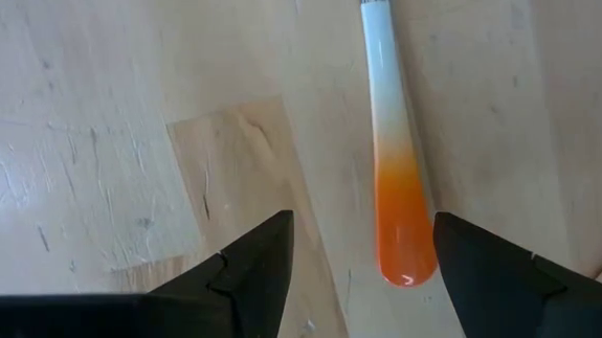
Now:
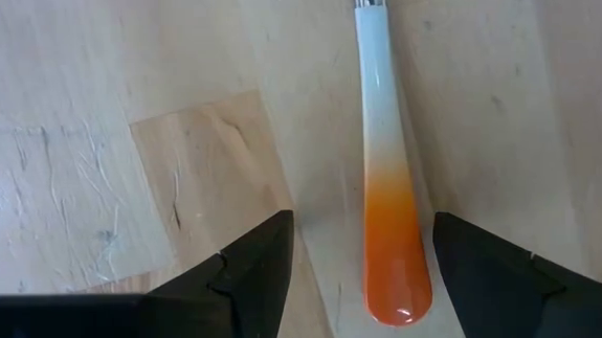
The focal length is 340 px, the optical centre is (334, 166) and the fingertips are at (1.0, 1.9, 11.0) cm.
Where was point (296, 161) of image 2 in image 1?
[313, 158]
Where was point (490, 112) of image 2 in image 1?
[488, 118]
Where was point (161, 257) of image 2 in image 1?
[192, 243]
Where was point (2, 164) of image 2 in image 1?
[57, 160]
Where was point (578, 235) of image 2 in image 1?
[567, 228]
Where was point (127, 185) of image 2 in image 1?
[163, 179]
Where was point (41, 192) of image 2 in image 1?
[89, 184]
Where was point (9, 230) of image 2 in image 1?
[62, 217]
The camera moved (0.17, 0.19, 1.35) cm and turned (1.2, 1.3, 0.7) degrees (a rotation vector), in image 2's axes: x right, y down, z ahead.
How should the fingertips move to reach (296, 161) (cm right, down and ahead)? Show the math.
In image 1: (313, 158)
Lens distortion: small
Without the rotation = (313, 158) rotated by (-1.2, -1.3, -0.7) degrees = (305, 165)
Parallax in x = 305 - 296 = 9 px, too small to triangulate
Depth ≈ 11.2 cm
Right of the camera = (x - centre x) × depth / focal length = (296 - 334) × 11.2 / 340 = -1.3 cm
Down from the camera = (y - centre y) × depth / focal length = (161 - 166) × 11.2 / 340 = -0.2 cm
From the fingertips = (right, down, depth) - fingertips = (-1.3, -0.2, 11.2) - (1.0, 1.9, 11.0) = (-2.3, -2.1, 0.2) cm
Would closing now pinch that exact spot? no
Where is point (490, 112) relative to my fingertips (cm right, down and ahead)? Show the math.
In image 1: (488, 118)
Lens distortion: small
Without the rotation = (488, 118) rotated by (-1.2, -1.3, -0.7) degrees = (478, 124)
Parallax in x = 478 - 490 = -12 px
Pixels from centre = 478 - 334 = 144 px
Depth = (focal length × move right - pixels from centre × move ahead) / parallax = (340 × 0.17 - 144 × 1.35) / (-12) = (57.8 - 194.4) / (-12) = -136.6 / (-12) = 11.4 cm
Right of the camera = (x - centre x) × depth / focal length = (490 - 334) × 11.4 / 340 = 5.2 cm
Down from the camera = (y - centre y) × depth / focal length = (112 - 166) × 11.4 / 340 = -1.8 cm
From the fingertips = (right, down, depth) - fingertips = (5.2, -1.8, 11.4) - (1.0, 1.9, 11.0) = (4.2, -3.7, 0.4) cm
Would closing now pinch that exact spot? no
